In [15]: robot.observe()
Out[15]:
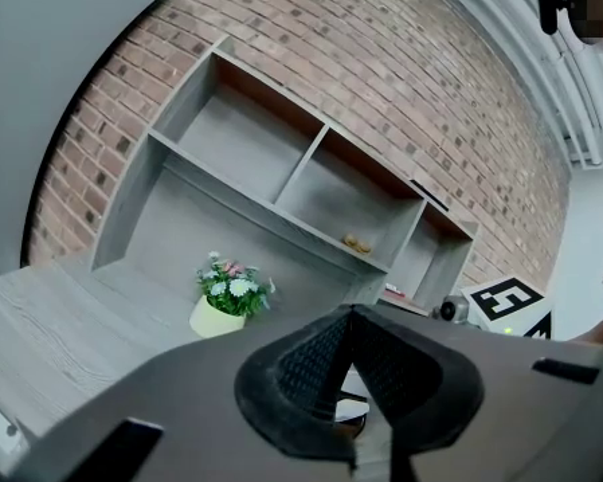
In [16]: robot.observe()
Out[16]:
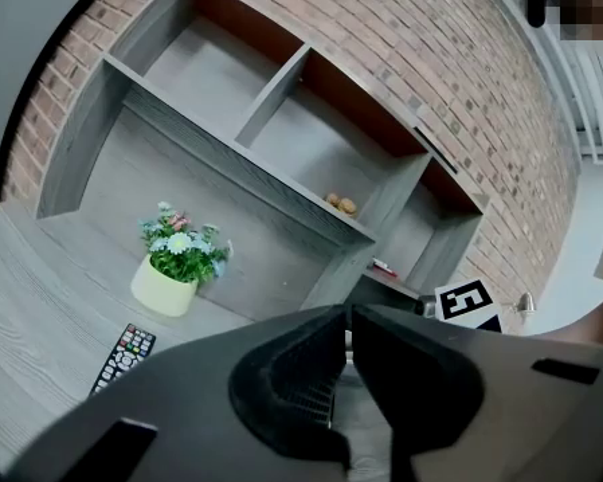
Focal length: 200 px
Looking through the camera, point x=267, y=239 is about 470 mm away.
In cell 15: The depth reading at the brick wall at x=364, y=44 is 466 mm.
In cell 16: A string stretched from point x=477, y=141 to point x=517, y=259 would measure 676 mm.
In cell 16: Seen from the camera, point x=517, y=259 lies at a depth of 653 mm.
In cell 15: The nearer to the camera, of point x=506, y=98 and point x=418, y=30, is point x=418, y=30.
